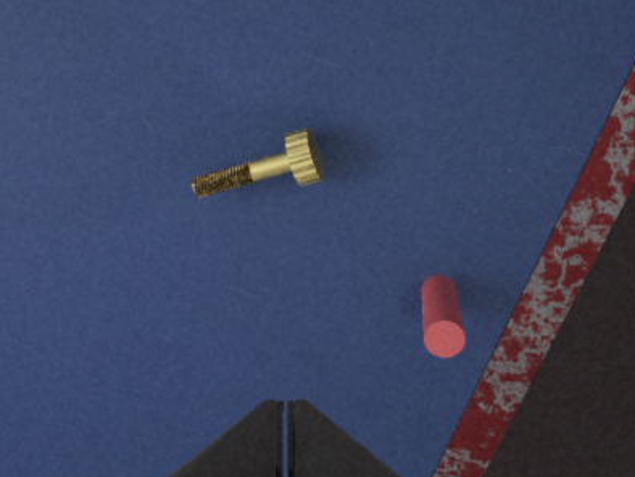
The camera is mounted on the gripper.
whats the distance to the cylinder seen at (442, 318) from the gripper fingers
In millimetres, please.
Close to 269 millimetres.
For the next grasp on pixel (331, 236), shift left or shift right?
Pretty sure it's right.
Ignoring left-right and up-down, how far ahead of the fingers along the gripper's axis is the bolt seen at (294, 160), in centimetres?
That'd be 29.3 centimetres.
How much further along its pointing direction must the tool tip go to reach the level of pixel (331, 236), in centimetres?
32.4 centimetres ahead.
